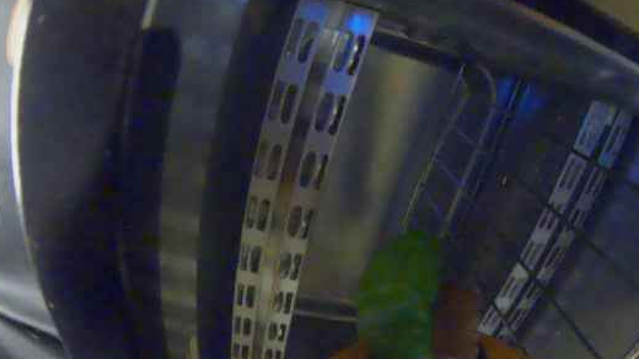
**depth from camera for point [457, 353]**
That's 9.8 cm.

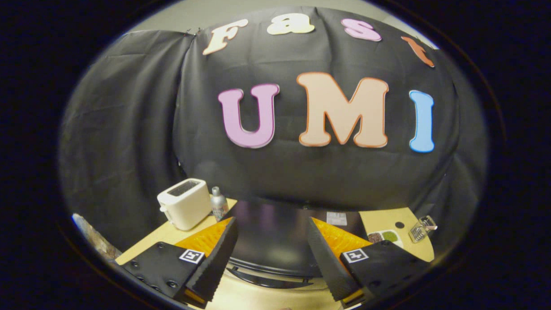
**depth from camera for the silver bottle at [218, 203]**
That's 44.5 cm.

